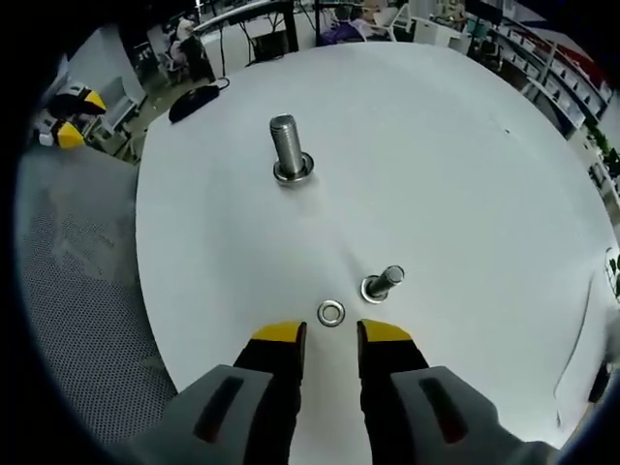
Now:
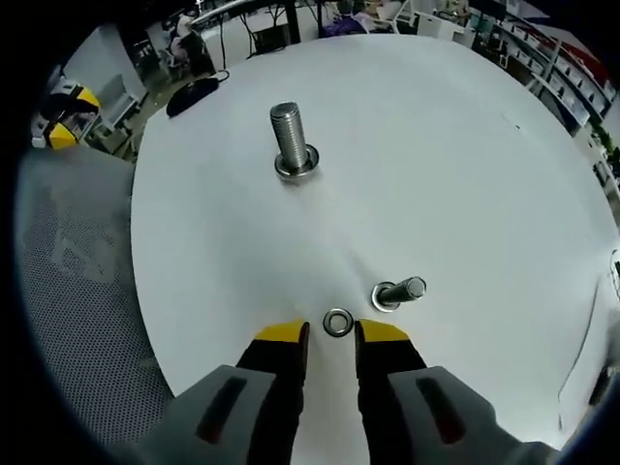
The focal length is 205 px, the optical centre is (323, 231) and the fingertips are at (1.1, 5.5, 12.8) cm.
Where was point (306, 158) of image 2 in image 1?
[302, 165]
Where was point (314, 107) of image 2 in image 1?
[309, 116]
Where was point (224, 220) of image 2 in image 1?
[226, 221]
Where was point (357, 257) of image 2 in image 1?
[351, 253]
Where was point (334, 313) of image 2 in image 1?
[327, 305]
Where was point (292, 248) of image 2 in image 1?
[289, 246]
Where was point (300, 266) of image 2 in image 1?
[297, 263]
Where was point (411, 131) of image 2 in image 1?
[401, 137]
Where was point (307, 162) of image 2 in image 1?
[303, 168]
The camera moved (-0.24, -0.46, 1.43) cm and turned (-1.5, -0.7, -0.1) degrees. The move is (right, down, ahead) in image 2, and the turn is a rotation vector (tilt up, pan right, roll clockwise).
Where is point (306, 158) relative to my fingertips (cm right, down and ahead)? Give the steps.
In image 1: (302, 165)
Lens distortion: small
Without the rotation = (302, 165) rotated by (1.5, 0.7, 0.1) degrees = (304, 159)
Parallax in x = 304 - 306 = -2 px, too small to triangulate
Depth: about 15.1 cm
Right of the camera: about -1.3 cm
Down from the camera: about -5.7 cm
Offset = (right, down, depth) - fingertips = (-1.3, -5.7, 15.1) - (1.1, 5.5, 12.8) = (-2.4, -11.2, 2.3) cm
Between the fingers? no
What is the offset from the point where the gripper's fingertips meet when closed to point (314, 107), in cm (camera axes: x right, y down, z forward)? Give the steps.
In image 1: (309, 116)
Lens distortion: too large to triangulate
Depth: about 20.9 cm
Right of the camera: about -1.1 cm
Down from the camera: about -14.7 cm
Offset = (right, down, depth) - fingertips = (-1.1, -14.7, 20.9) - (1.1, 5.5, 12.8) = (-2.2, -20.2, 8.1) cm
Between the fingers? no
